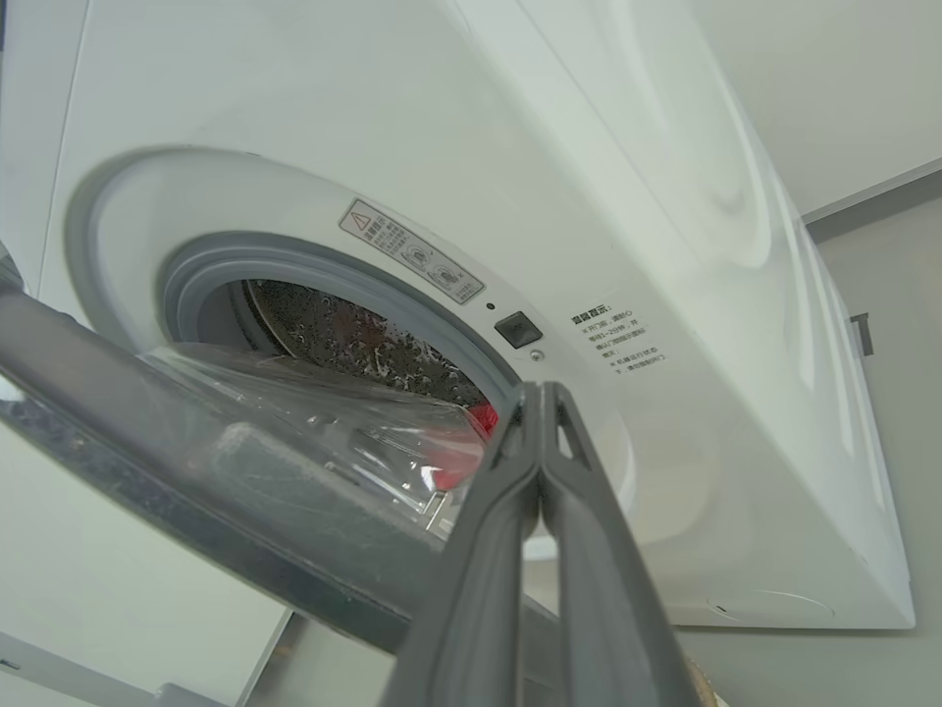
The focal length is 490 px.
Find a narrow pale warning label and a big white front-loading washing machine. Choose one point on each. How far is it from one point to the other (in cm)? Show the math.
Narrow pale warning label: at (363, 222), depth ≈ 22.9 cm
Big white front-loading washing machine: at (472, 163), depth ≈ 18.6 cm
Gap in the image plane ≈ 5.6 cm
Depth gap = 22.9 - 18.6 = 4.3 cm
Straight-line distance = sqrt(gap in the image plane^2 + depth gap^2) = sqrt(5.6^2 + 4.3^2) = 7.1 cm
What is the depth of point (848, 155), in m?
0.648
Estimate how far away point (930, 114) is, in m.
0.586
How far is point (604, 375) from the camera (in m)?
0.247
